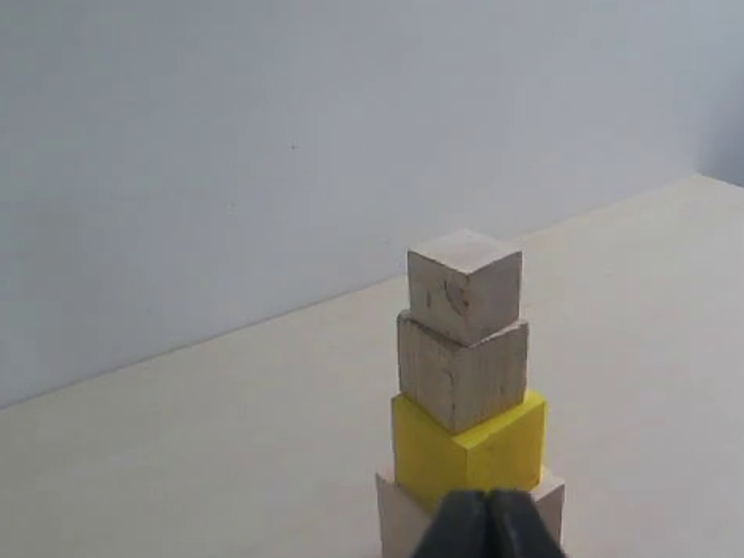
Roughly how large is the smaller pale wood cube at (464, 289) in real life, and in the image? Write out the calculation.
True span ≈ 5.8 cm
Endpoints: (464, 230), (464, 343)
Span in pixels = 343 - 230 = 113 px
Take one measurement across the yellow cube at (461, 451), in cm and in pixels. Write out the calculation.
True span ≈ 8.2 cm
Endpoints: (395, 453), (542, 450)
Span in pixels = √((542 - 395)² + (453 - 450)²) = 147 px
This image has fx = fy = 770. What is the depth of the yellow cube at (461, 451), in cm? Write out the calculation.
Distance from the camera = focal length · true span / span in pixels = 770 · 8.2 / 147 = 43.0 cm
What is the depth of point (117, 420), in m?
0.627
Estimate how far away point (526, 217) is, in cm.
94.6
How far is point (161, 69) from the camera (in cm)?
61.0
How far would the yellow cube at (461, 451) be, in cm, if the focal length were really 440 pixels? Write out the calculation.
Distance from the camera = focal length · true span / span in pixels = 440 · 8.2 / 147 = 24.5 cm
